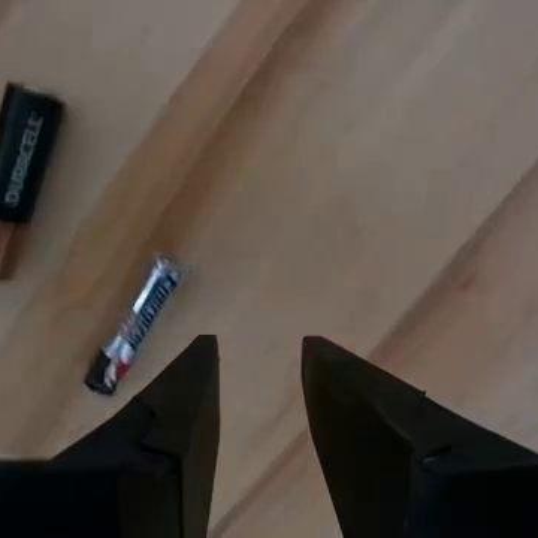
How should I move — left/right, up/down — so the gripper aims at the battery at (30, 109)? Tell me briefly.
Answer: Translate 0.053 m to the left and 0.053 m up.
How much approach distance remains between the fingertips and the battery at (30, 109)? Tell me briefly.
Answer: Estimated 0.021 m.
